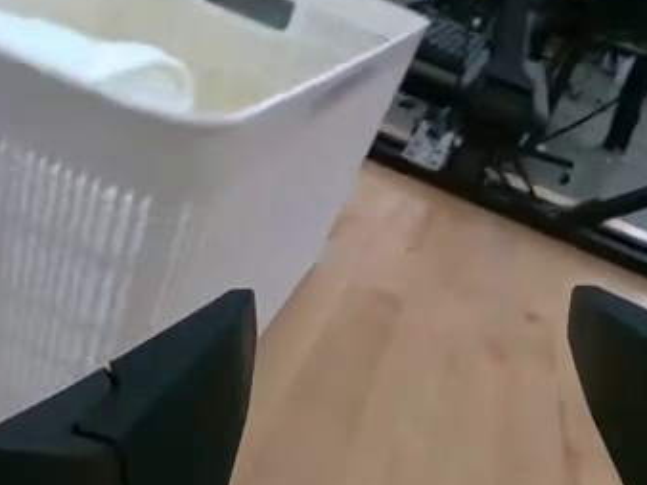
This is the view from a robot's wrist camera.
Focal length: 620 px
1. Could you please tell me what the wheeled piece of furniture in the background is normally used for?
Sitting on
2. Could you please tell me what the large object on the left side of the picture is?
A white plastic basket
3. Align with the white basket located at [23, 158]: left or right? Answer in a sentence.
That's left.
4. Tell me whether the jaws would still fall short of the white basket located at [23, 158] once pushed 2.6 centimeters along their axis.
yes
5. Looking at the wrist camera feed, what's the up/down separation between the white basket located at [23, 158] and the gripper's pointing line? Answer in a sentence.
That's 1.0 centimeters up, gripper frame.
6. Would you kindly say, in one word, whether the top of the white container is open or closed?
Open
